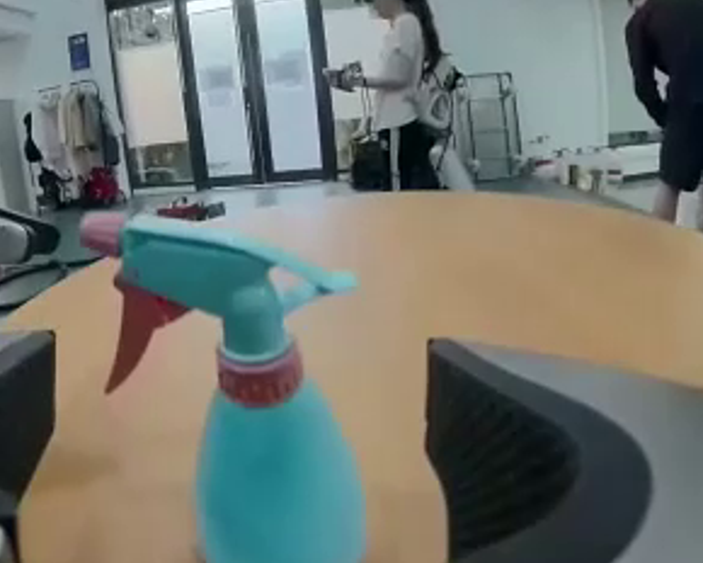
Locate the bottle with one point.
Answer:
[270,484]

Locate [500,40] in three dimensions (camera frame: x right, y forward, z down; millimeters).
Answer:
(1640, 3189, -2233)

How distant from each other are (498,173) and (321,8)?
248.9 cm

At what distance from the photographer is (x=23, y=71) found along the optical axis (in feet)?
8.55

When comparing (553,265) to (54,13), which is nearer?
(553,265)

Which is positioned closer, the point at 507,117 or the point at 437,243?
the point at 437,243

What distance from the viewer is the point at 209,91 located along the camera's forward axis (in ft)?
10.81

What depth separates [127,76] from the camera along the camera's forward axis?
3.08 metres

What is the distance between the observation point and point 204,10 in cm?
287.7

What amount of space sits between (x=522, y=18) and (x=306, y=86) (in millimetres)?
2356

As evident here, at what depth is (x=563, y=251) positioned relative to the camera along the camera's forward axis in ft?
1.67

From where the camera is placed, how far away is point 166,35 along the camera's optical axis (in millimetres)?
2929

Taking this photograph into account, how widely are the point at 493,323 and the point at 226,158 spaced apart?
3.84 meters

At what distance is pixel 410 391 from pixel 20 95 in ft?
16.41

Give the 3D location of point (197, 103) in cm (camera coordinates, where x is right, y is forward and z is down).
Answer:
(-159.4, 333.5, -186.7)

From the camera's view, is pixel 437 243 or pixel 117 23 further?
pixel 117 23

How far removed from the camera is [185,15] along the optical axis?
2864 millimetres

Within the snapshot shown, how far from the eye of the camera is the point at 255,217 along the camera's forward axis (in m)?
0.70
